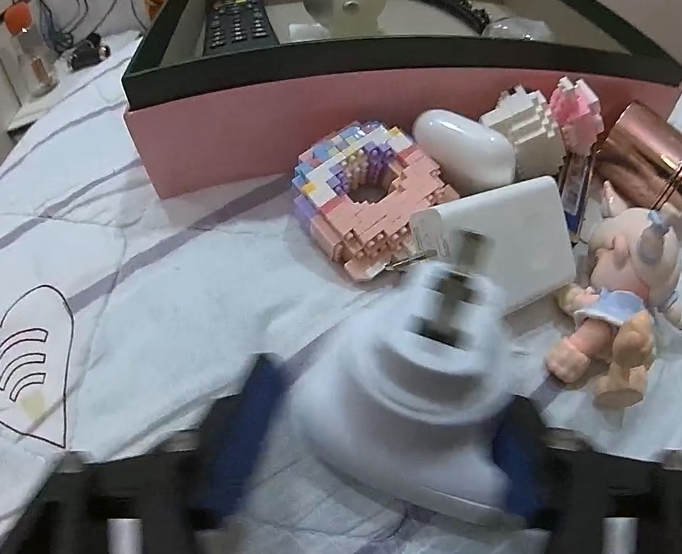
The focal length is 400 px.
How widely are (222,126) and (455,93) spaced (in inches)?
3.62

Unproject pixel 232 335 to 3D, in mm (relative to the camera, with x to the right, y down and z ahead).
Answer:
(-35, 19, 126)

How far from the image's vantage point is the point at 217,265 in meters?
0.141

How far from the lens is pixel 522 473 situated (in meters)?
0.073

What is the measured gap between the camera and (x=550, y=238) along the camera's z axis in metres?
0.119

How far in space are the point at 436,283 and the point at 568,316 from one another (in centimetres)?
7.5

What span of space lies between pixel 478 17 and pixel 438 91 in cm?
16.7

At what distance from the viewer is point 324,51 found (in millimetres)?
124

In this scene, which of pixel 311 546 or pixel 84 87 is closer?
pixel 311 546

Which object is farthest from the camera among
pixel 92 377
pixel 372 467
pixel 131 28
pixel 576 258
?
pixel 131 28

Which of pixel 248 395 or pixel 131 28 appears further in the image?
pixel 131 28

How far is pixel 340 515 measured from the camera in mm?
96

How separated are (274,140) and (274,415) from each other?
101 millimetres

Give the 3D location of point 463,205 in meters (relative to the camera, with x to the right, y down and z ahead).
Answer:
(0.036, -0.021, 0.113)

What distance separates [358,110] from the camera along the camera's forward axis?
0.477ft

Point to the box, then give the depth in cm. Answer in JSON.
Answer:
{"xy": [291, 122], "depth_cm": 14.4}

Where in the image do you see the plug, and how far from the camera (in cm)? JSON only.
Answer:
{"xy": [431, 352], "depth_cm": 7.8}

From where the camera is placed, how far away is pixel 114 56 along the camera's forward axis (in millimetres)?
249

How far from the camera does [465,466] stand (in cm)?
8.4
